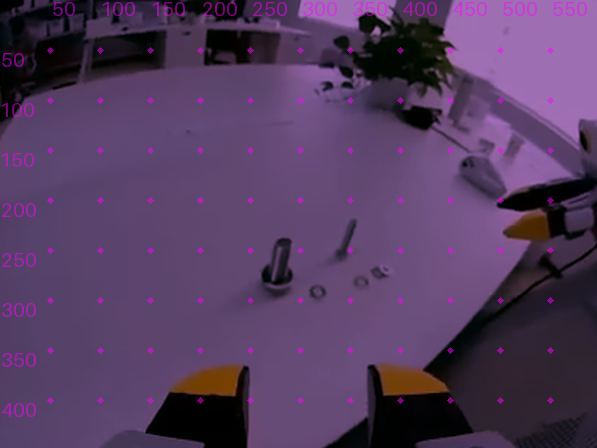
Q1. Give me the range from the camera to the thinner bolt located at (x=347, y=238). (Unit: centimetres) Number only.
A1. 37.5

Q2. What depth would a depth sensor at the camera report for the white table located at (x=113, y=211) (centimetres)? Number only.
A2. 37.6

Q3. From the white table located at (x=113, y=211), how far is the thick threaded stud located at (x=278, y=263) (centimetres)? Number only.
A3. 25.9

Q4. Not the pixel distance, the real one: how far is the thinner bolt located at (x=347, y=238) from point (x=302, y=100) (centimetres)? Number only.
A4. 62.4

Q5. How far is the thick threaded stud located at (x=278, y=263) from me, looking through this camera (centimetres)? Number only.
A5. 31.0

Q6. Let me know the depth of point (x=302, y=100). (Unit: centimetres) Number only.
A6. 86.3

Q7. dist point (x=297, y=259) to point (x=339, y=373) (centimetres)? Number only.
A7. 15.3

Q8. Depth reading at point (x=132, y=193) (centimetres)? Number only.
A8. 41.4

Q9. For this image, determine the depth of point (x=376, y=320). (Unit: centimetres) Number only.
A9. 32.8

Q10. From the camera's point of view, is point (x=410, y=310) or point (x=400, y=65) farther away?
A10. point (x=400, y=65)

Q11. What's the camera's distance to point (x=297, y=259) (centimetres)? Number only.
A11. 37.9

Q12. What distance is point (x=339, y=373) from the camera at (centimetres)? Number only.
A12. 27.1

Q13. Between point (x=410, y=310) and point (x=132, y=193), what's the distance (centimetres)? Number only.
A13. 42.4

